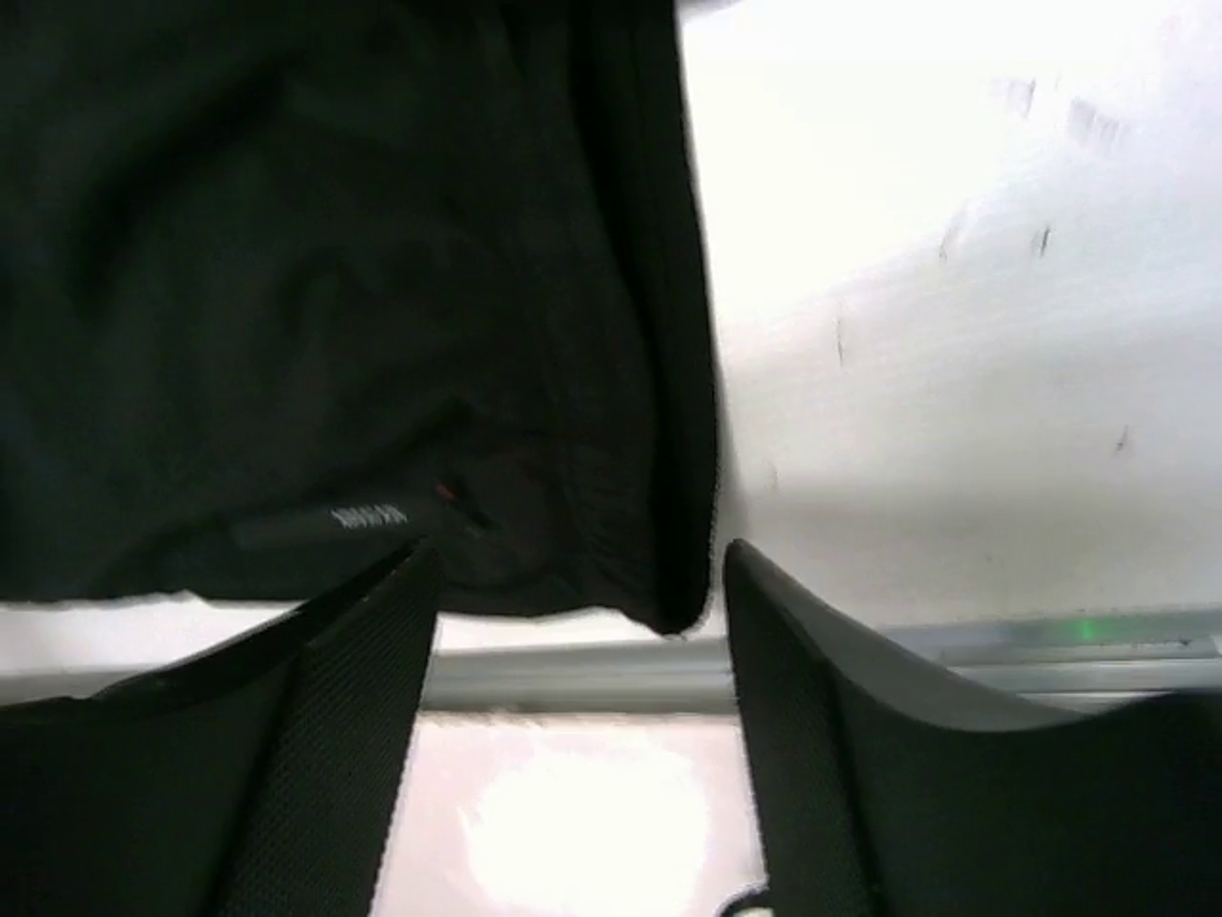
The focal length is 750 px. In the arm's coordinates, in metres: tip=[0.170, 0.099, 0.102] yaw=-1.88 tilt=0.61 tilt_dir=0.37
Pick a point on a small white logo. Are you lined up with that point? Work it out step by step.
Small white logo: at (384, 514)
Going straight down, the gripper lands at: (711, 415)
Gap right in the image ~ -0.121 m
Gap up in the image ~ -0.055 m
Image right, in the arm's axes = (cos(yaw), sin(yaw)) = (cos(-1.88), sin(-1.88)) = (-0.304, -0.953)
Image up, in the arm's axes = (-sin(yaw), cos(yaw)) = (0.953, -0.304)
Move = gap right * image right + gap up * image up = -0.121 * (-0.304, -0.953) + (-0.055) * (0.953, -0.304) = (-0.016, 0.132) m
Goal = tip + move = (0.170, 0.099) + (-0.016, 0.132) = (0.154, 0.231) m
Length of the move = sqrt((-0.016)**2 + 0.132**2) = 0.133 m
Lined up (within 0.02 m)? 0.133 >= 0.02, so no
